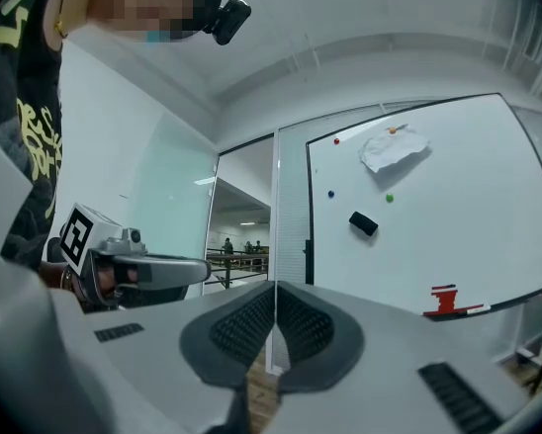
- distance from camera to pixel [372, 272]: 0.474 m
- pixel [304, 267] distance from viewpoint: 1.039 m
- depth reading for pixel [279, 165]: 1.439 m
